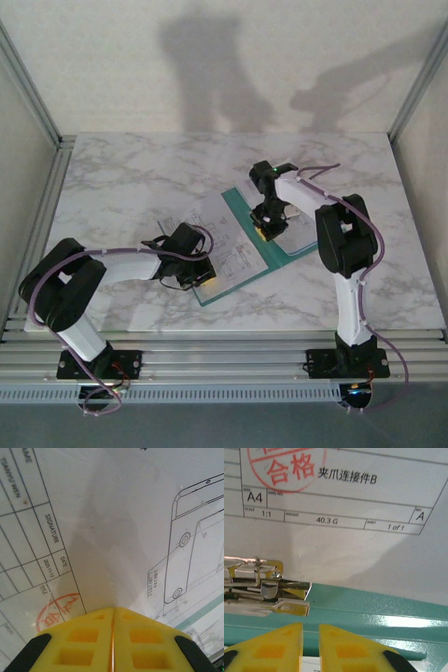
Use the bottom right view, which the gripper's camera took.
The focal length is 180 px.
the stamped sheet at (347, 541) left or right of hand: right
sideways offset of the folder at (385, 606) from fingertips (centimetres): 3.9 to the right
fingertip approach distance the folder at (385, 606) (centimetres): 0.9
